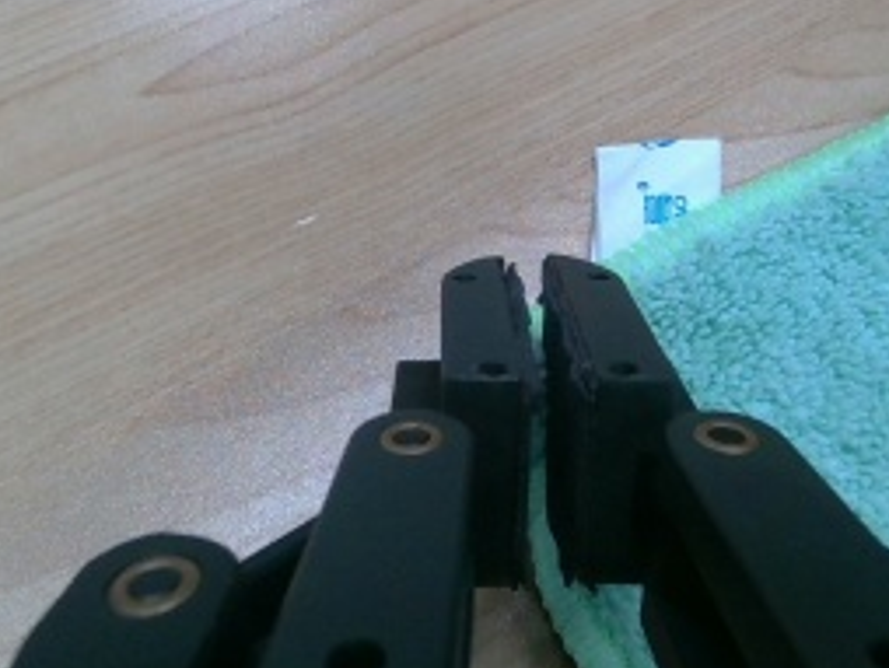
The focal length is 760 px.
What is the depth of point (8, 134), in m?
0.124
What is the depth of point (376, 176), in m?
0.124
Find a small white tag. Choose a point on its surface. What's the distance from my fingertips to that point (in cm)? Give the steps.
Where the fingertips would meet: pixel (544, 379), depth ~ 11.2 cm
Small white tag: pixel (659, 176), depth ~ 12.8 cm
Forward = object depth - fingertip depth = 12.8 - 11.2 = 1.6 cm
Right of the fingertips ~ 2.1 cm
Down from the fingertips ~ -3.3 cm
Distance = sqrt(forward**2 + right**2 + down**2) = sqrt(1.6**2 + 2.1**2 + (-3.3)**2) = 4.2 cm
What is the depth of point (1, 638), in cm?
9.4
